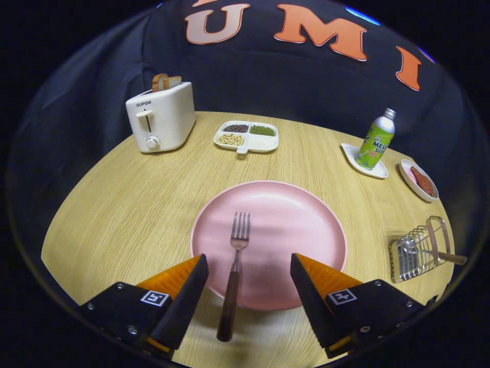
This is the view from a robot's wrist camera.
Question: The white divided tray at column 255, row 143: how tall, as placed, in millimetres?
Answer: 18 millimetres

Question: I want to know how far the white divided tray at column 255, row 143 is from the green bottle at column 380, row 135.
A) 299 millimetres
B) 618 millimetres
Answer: A

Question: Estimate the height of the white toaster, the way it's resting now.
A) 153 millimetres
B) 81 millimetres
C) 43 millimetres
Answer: A

